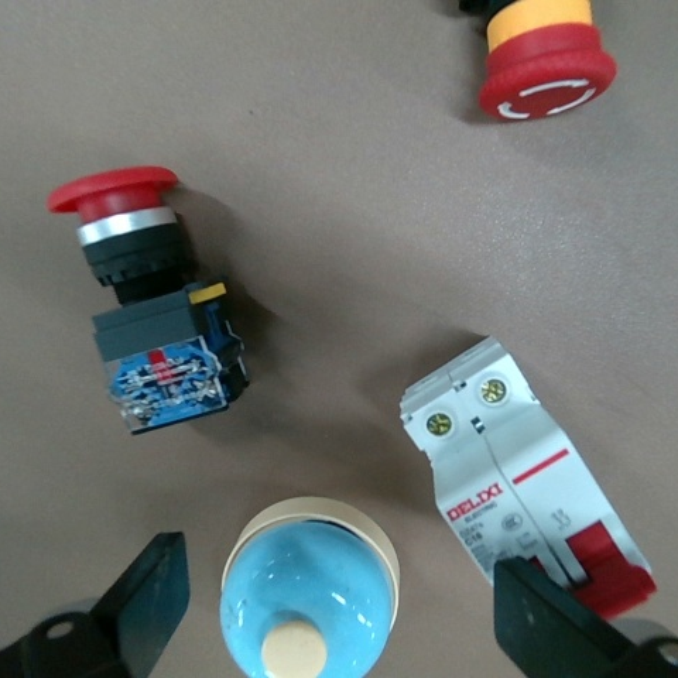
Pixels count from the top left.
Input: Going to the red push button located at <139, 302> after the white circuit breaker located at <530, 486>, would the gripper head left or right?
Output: left
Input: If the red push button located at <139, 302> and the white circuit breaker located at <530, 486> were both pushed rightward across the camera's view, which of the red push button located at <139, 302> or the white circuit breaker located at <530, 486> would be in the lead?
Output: the white circuit breaker
